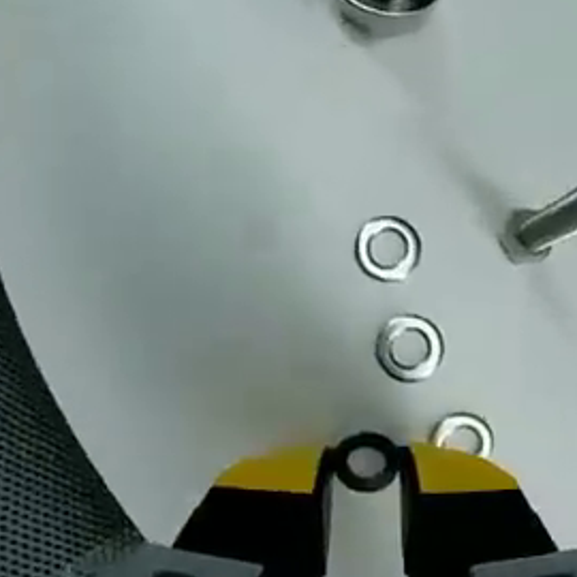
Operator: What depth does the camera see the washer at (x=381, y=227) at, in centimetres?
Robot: 13.6
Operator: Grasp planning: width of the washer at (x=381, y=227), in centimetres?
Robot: 1.9
